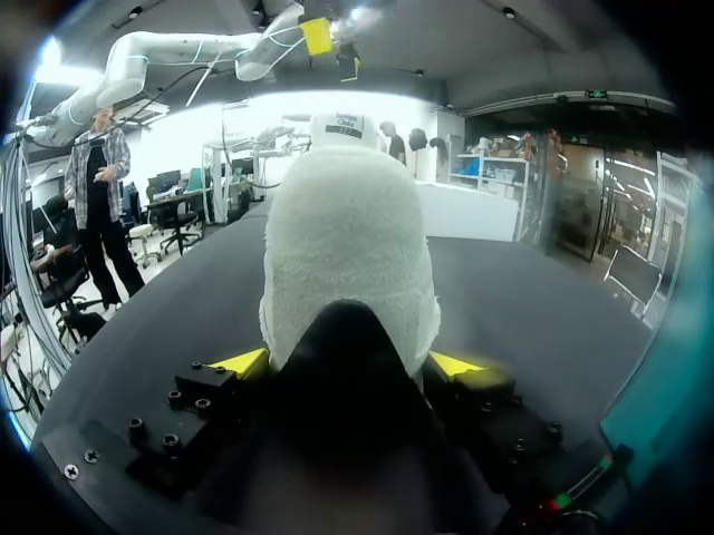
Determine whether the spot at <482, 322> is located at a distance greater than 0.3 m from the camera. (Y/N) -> N
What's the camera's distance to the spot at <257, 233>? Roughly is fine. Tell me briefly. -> The camera is 0.4 m from the spot at <257, 233>.
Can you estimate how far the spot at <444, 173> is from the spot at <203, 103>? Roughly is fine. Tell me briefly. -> Just about 5.1 m.
